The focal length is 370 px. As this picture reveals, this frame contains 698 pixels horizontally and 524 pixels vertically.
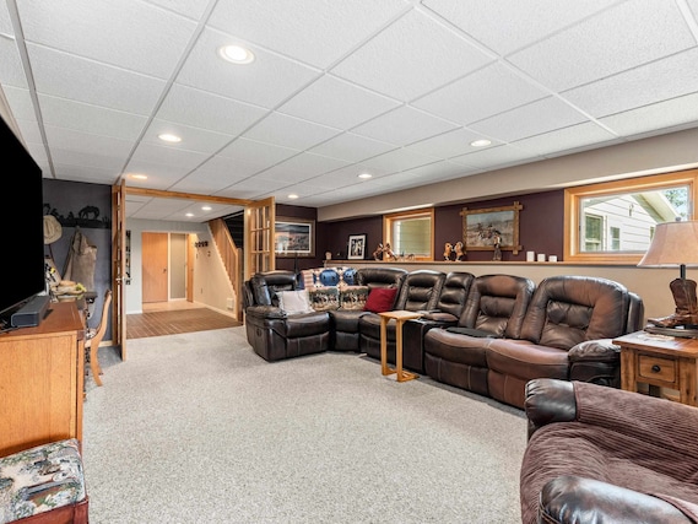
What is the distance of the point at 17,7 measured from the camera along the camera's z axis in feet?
4.93

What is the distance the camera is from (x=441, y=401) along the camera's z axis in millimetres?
3193

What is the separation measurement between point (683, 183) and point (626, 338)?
1787 millimetres

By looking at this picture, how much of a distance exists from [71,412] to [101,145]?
2755 millimetres

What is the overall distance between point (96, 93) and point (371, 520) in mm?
2904

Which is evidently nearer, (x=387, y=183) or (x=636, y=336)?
(x=636, y=336)

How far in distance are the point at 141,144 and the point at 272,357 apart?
2653mm

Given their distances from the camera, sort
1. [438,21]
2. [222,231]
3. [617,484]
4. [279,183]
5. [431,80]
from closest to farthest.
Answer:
[617,484], [438,21], [431,80], [279,183], [222,231]

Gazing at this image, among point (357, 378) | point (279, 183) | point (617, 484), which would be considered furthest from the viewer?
point (279, 183)

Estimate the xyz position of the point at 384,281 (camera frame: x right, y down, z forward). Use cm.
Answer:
(53, 29, 546)

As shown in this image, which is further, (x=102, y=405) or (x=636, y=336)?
(x=102, y=405)

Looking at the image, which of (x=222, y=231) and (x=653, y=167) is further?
(x=222, y=231)

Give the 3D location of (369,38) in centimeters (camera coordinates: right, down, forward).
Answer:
(10, -107, 176)

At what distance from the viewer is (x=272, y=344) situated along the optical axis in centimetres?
436

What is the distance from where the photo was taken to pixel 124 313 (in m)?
4.62

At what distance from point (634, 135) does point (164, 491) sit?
14.1ft

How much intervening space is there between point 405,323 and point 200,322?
4.71m

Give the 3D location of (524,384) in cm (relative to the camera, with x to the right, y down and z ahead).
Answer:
(140, 98, 294)

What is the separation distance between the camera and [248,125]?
9.46ft

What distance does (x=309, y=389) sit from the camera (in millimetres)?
3465

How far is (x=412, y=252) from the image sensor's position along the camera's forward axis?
6.12 metres

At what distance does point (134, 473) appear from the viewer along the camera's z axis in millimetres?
2107

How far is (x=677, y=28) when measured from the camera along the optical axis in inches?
67.5
